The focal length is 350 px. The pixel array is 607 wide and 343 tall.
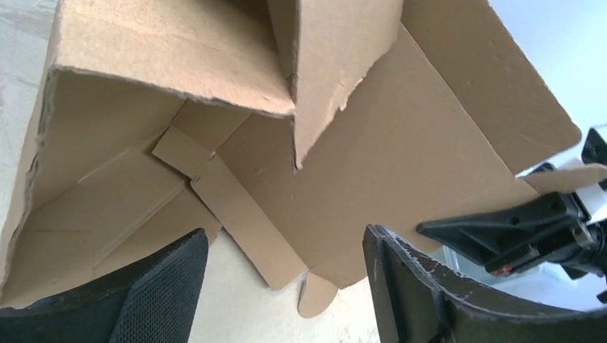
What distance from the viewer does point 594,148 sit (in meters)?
0.273

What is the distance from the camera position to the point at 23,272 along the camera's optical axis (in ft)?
0.838

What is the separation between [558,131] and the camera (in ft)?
0.731

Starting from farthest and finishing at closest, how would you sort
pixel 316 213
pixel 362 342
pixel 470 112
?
1. pixel 362 342
2. pixel 316 213
3. pixel 470 112

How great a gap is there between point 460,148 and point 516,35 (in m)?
0.584

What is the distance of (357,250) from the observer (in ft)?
1.247

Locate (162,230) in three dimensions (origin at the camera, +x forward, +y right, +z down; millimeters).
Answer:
(339, -137, 58)

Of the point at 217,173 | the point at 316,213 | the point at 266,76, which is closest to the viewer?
the point at 266,76

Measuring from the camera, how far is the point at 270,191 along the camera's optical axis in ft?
1.322

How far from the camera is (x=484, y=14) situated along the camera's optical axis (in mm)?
212

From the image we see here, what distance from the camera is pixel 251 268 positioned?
39.0 centimetres

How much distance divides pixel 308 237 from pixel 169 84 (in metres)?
0.338

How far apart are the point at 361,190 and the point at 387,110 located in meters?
0.086

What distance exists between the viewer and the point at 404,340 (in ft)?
0.358

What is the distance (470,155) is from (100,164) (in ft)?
1.056

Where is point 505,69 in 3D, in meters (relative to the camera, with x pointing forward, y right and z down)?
(0.222, 0.132, -0.067)

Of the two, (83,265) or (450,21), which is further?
(83,265)

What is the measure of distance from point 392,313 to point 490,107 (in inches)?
7.28

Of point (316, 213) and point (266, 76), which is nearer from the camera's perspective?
point (266, 76)

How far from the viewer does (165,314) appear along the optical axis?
10.4 centimetres

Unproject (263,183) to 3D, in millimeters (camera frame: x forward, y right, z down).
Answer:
(403, -46, 14)

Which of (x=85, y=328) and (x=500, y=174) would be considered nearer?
(x=85, y=328)

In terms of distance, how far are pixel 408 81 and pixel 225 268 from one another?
0.258 meters
